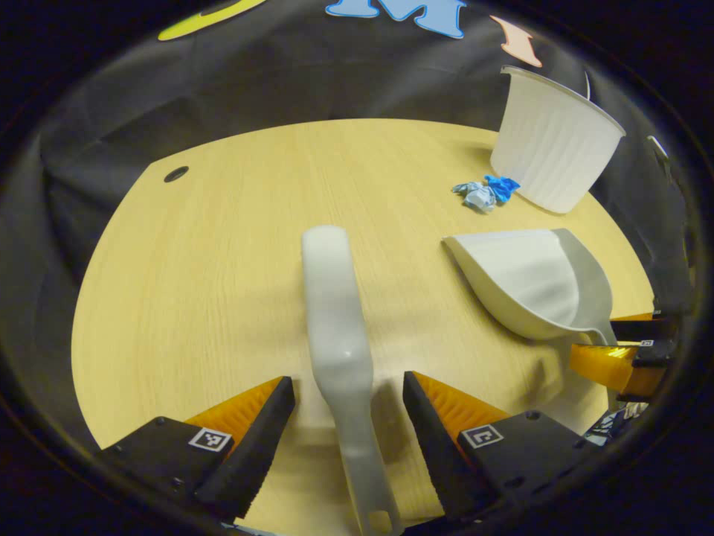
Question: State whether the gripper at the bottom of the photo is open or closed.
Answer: Open

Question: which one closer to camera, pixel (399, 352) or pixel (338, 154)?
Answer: Pretty sure it's pixel (399, 352).

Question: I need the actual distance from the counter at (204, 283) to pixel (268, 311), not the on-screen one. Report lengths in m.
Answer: About 0.079 meters apart.

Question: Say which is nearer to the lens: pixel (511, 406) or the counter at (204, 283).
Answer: I'd say pixel (511, 406).

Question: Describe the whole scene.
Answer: A light wood-grain table stands in front of dark fabric with colourful letters on it. On the table are a long pale grey brush-like tool, a grey dustpan, a white ribbed bin and some crumpled blue scraps. Black and orange gripper fingers reach in from the bottom, and another gripper is at the right beside the dustpan's handle.

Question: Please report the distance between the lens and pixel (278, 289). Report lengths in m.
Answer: The camera is 0.198 meters from pixel (278, 289).

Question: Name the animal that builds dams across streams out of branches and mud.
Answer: Beaver

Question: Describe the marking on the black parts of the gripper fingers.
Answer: Small square black-and-white tags

